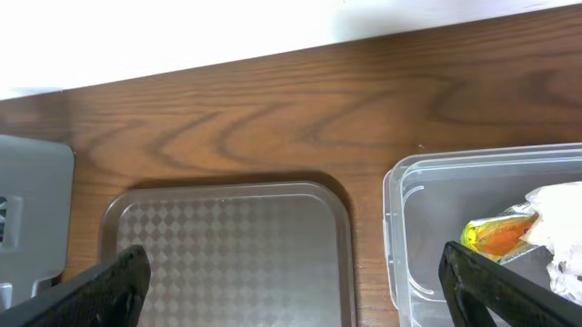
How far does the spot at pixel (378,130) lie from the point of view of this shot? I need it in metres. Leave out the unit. 0.315
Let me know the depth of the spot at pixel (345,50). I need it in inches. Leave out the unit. 13.3
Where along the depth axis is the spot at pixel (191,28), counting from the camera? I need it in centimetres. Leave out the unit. 30.1
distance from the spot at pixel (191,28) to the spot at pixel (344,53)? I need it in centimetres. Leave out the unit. 16.8
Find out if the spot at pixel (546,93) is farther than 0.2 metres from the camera yes
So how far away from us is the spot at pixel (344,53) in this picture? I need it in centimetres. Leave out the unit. 33.8
